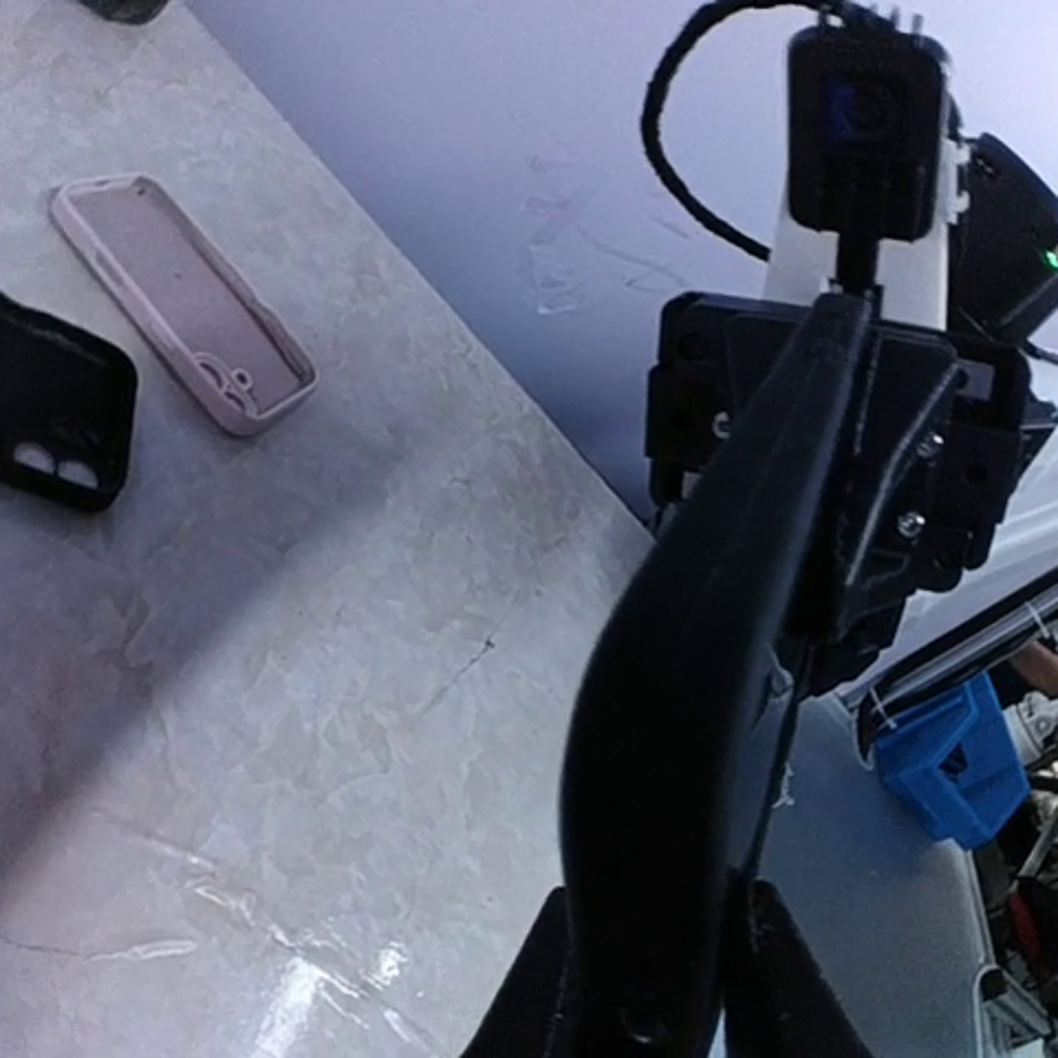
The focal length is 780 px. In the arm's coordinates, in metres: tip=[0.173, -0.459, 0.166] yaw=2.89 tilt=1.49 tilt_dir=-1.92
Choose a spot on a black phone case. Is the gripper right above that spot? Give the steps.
Black phone case: pixel (31, 384)
Spot straight below the gripper: (193, 1048)
Offset right in the image: about -0.155 m
Offset up in the image: about 0.153 m
Image right, in the arm's axes = (cos(yaw), sin(yaw)) = (cos(2.89), sin(2.89)) = (-0.969, 0.249)
Image up, in the arm's axes = (-sin(yaw), cos(yaw)) = (-0.249, -0.969)
Move = offset right * image right + offset up * image up = -0.155 * (-0.969, 0.249) + 0.153 * (-0.249, -0.969) = (0.112, -0.187) m
Target = tip + move = (0.173, -0.459) + (0.112, -0.187) = (0.285, -0.646) m
Distance to move = sqrt(0.112^2 + (-0.187)^2) = 0.218 m
Lined up (within 0.02 m)? 0.218 >= 0.02, so no
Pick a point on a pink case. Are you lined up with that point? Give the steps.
Pink case: pixel (188, 298)
Spot straight below the gripper: (193, 1048)
Offset right in the image: about -0.147 m
Offset up in the image: about 0.264 m
Image right, in the arm's axes = (cos(yaw), sin(yaw)) = (cos(2.89), sin(2.89)) = (-0.969, 0.249)
Image up, in the arm's axes = (-sin(yaw), cos(yaw)) = (-0.249, -0.969)
Move = offset right * image right + offset up * image up = -0.147 * (-0.969, 0.249) + 0.264 * (-0.249, -0.969) = (0.077, -0.292) m
Target = tip + move = (0.173, -0.459) + (0.077, -0.292) = (0.250, -0.751) m
Distance to move = sqrt(0.077^2 + (-0.292)^2) = 0.302 m
Lined up (within 0.02 m)? 0.302 >= 0.02, so no
